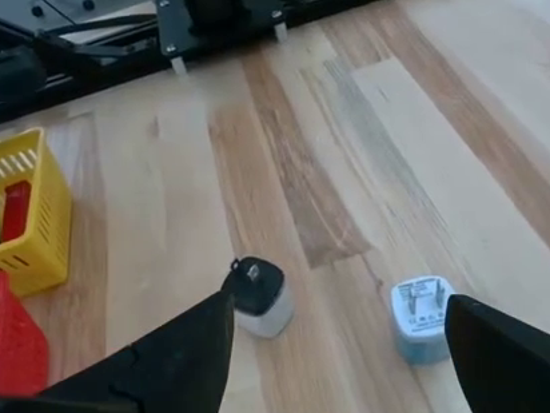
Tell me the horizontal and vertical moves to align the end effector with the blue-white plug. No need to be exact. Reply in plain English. In its own frame, the gripper should go toward the blue-white plug by 4 cm to the right and 5 cm down.
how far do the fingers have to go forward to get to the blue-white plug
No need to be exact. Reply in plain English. The approach-axis offset between the TCP and the blue-white plug is 8 cm.
